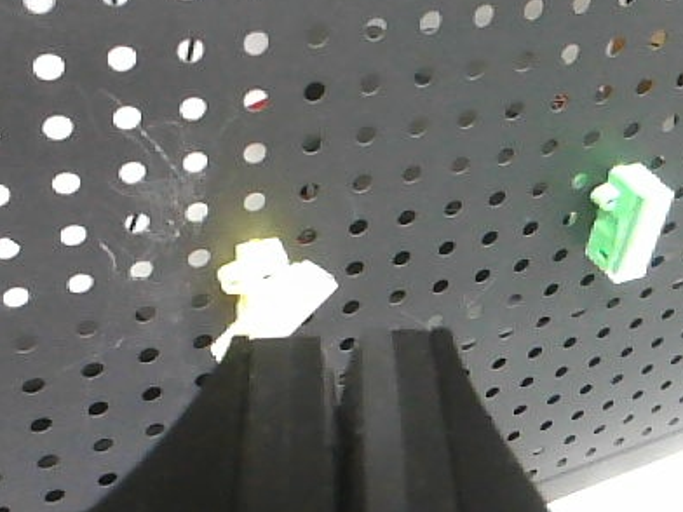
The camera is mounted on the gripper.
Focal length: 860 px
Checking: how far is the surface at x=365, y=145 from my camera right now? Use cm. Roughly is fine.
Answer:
Approximately 24 centimeters.
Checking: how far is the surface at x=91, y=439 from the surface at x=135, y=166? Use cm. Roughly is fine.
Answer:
Somewhere around 10 centimeters.
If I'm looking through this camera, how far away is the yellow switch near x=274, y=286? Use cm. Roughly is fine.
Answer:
It's about 24 centimeters away.
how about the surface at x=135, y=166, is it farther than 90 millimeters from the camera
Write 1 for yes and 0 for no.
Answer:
1
